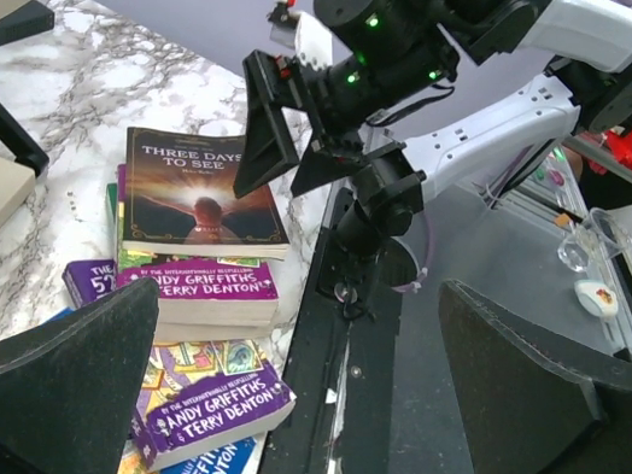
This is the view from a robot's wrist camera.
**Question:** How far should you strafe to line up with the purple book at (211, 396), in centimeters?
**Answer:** Left: 7.9 centimeters.

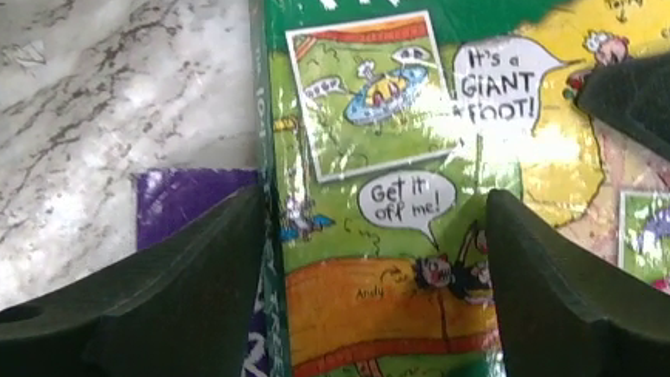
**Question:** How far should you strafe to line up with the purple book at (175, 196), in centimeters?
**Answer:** Left: 5.0 centimeters.

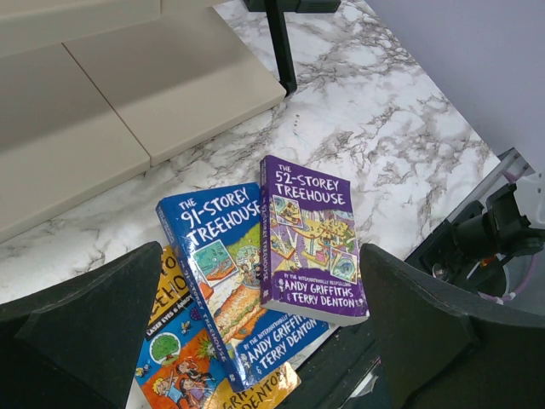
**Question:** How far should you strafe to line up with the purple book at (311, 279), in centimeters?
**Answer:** Right: 4.6 centimeters.

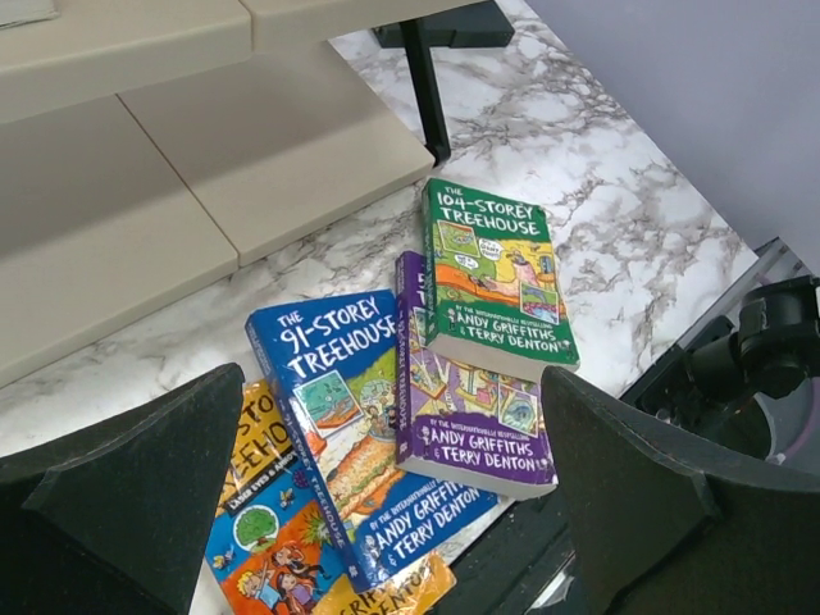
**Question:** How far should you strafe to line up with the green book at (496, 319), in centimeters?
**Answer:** Right: 7.5 centimeters.

